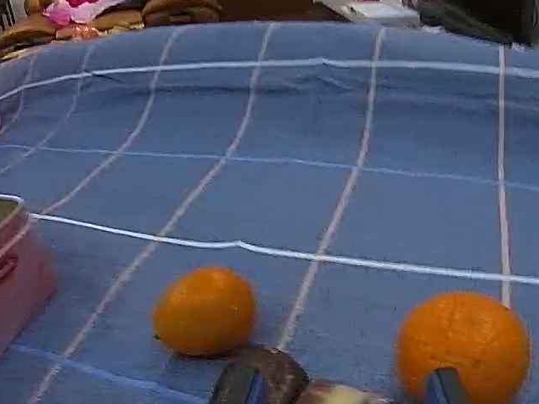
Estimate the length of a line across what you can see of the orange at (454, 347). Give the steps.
True size: about 4.6 cm
Edges: (399, 332), (528, 368)
Apparent size = sqrt((528 - 399)^2 + (368 - 332)^2) = 134 px
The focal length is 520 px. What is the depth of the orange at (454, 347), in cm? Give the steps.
Depth = focal length * true size / apparent size = 520 * 4.6 / 134 = 17.9 cm
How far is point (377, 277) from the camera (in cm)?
23.8
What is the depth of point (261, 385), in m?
0.108
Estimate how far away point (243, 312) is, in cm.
19.4
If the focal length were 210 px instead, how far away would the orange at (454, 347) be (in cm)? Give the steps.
Depth = focal length * true size / apparent size = 210 * 4.6 / 134 = 7.2 cm
